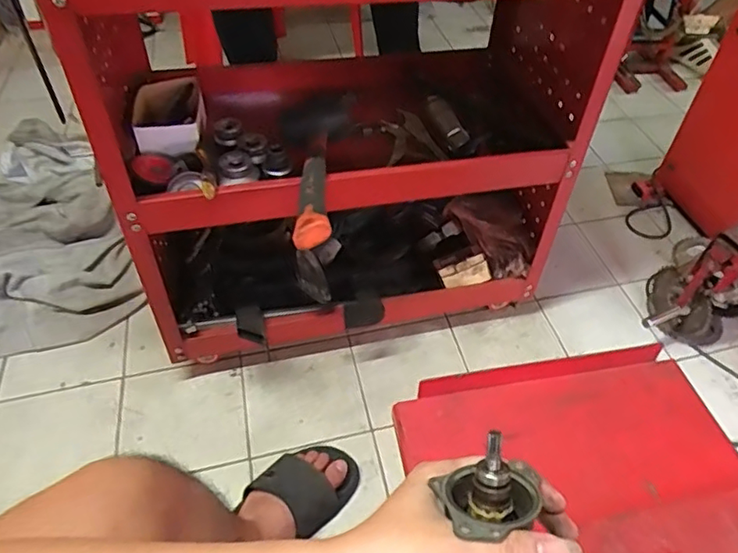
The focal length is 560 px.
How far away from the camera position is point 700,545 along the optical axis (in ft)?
1.74

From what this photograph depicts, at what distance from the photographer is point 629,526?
54.0 centimetres

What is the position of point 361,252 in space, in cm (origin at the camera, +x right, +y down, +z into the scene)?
(-1.2, -5.1, 112.8)

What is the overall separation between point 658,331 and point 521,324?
271 millimetres

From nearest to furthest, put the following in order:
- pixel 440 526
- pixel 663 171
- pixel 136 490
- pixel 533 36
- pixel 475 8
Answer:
pixel 440 526 → pixel 136 490 → pixel 533 36 → pixel 663 171 → pixel 475 8

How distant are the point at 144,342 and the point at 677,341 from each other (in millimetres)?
1023

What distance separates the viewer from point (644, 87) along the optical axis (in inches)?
68.38

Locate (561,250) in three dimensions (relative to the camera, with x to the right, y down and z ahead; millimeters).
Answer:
(437, -60, 1242)

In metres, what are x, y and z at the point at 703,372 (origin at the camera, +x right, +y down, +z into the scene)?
(0.635, 0.181, 1.037)

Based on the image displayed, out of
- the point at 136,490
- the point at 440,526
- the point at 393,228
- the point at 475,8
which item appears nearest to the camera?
the point at 440,526

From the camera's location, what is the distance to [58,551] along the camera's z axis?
32.3 cm

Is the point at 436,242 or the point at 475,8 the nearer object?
the point at 436,242

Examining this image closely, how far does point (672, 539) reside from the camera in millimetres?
541

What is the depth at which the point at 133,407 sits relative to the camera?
998 mm

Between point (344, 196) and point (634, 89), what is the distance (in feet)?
4.59

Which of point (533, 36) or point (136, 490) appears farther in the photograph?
point (533, 36)

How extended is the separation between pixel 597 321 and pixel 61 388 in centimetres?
103.1

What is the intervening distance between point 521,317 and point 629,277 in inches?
11.88

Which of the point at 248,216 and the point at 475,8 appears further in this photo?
the point at 475,8

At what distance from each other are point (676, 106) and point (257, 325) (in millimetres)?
1549

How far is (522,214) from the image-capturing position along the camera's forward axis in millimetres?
1036

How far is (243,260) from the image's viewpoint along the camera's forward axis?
3.466 ft

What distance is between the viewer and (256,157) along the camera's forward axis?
0.80m
